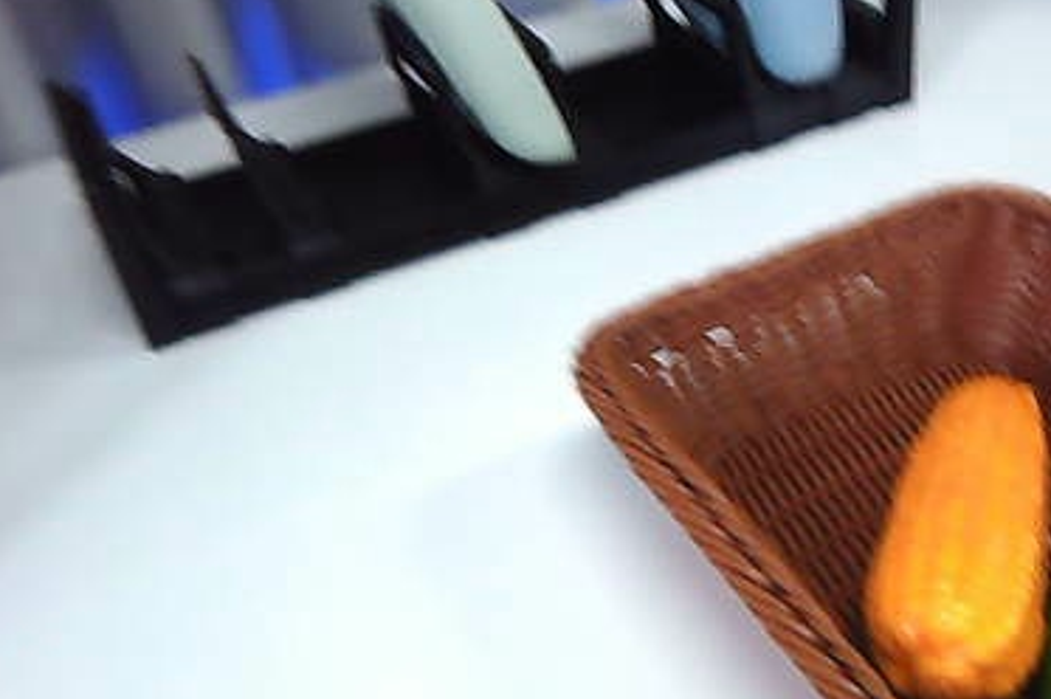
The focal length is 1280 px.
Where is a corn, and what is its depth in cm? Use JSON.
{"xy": [959, 584], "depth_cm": 33.7}
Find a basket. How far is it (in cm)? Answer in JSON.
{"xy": [770, 393], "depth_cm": 47.6}
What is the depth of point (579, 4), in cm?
82.2
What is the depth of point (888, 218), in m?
0.472
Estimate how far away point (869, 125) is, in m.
0.671
